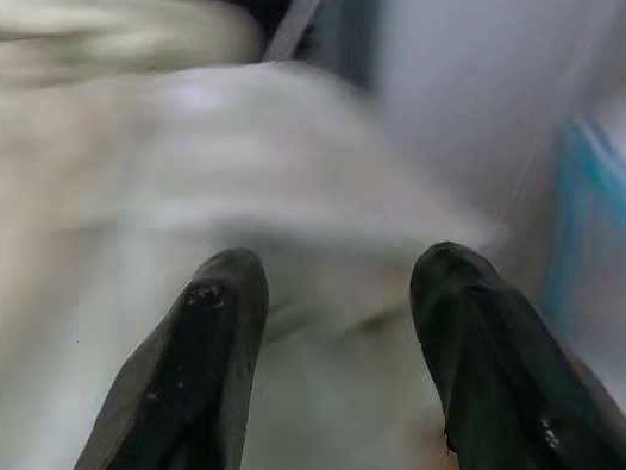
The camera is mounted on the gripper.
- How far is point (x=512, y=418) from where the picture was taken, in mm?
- 60mm
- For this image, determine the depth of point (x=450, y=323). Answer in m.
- 0.08m
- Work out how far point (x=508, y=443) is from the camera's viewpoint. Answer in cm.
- 6cm
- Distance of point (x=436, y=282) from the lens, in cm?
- 9cm
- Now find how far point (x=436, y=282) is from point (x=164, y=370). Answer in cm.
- 5cm
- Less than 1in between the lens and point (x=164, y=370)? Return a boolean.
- false
